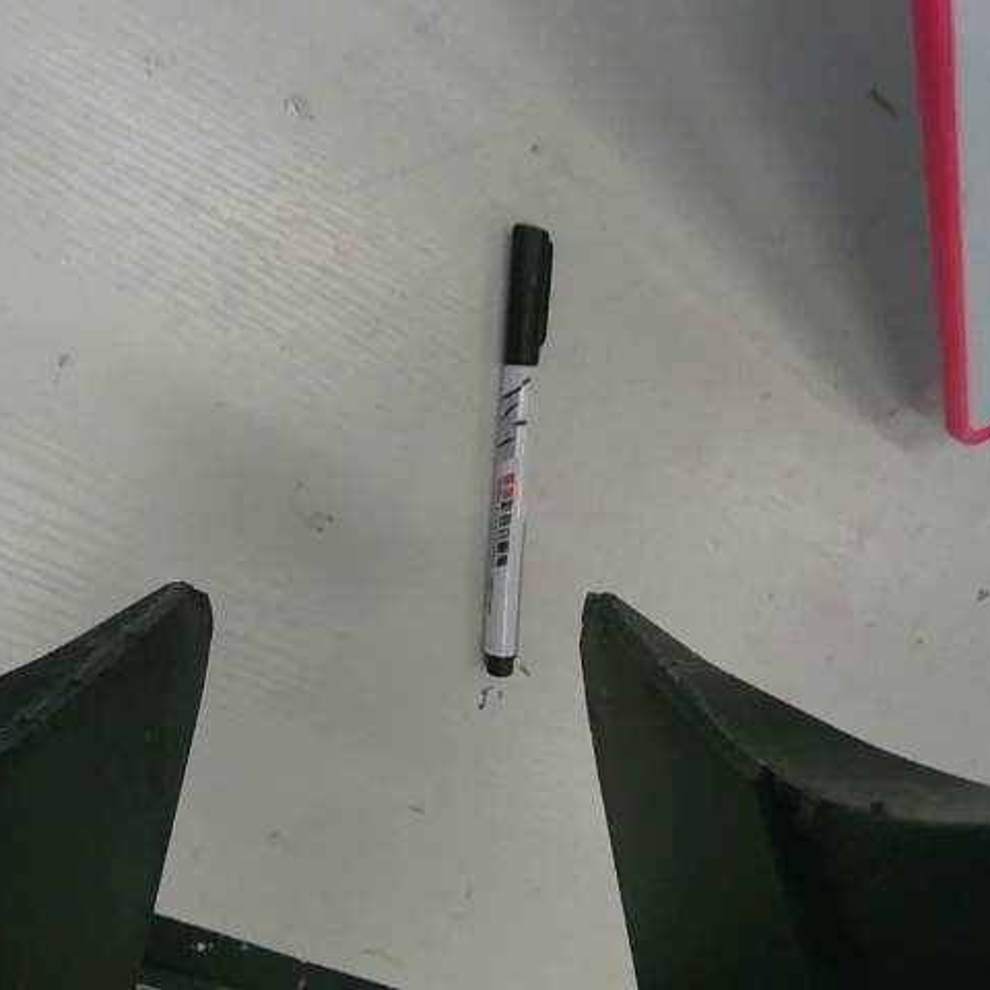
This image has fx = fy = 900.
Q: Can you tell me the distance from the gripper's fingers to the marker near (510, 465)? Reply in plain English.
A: 13.7 cm.
